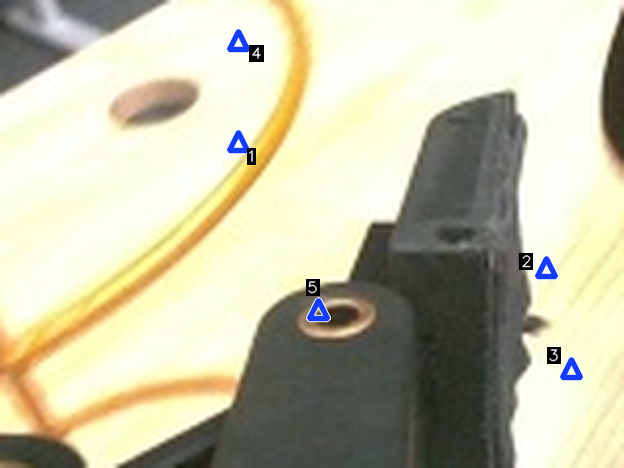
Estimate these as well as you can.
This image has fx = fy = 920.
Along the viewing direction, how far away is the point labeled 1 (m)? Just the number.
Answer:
0.498
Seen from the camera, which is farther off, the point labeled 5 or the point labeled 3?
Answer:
point labeled 3
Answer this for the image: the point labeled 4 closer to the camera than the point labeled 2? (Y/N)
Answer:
N.
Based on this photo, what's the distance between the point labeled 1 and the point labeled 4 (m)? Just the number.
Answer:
0.106
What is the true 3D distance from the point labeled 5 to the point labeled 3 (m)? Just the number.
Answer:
0.287
